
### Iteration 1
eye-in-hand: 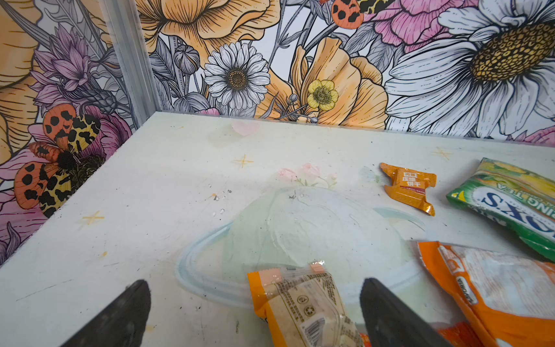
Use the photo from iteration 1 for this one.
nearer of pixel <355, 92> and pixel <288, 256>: pixel <288, 256>

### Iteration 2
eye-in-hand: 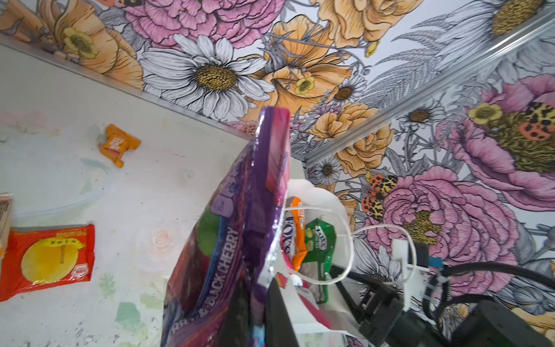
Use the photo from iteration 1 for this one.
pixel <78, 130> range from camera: 0.298 m

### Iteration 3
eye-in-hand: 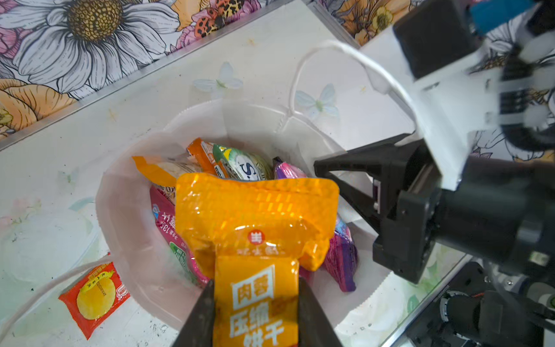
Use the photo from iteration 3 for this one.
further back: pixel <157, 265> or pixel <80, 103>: pixel <80, 103>
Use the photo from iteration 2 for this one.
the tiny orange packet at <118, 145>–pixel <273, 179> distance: 0.470 m
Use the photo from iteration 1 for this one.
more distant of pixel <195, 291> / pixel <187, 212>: pixel <187, 212>
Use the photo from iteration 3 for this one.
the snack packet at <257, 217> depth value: 0.082 m
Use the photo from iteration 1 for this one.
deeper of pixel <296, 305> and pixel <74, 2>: pixel <74, 2>
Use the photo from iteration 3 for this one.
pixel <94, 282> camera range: 0.352 m
